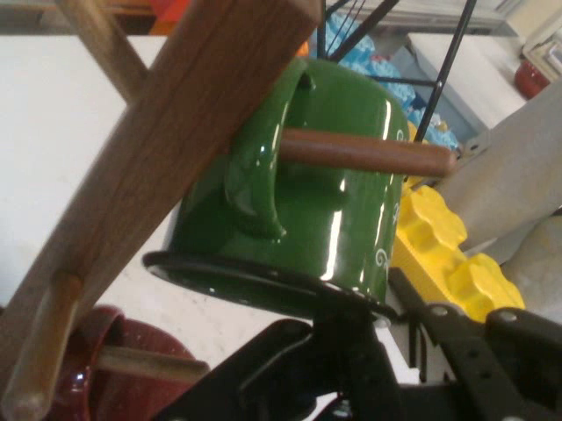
depth from camera for pixel (366, 56)
[centimetres]
Answer: 123.9 cm
Distance of pixel (284, 260) relative to pixel (97, 53) in centimetres?
Answer: 6.6 cm
What's the depth to pixel (402, 63) in centimetres?
Answer: 136.0 cm
Do you think pixel (15, 282) or pixel (97, 53) is closer to the camera?
Answer: Pixel (97, 53)
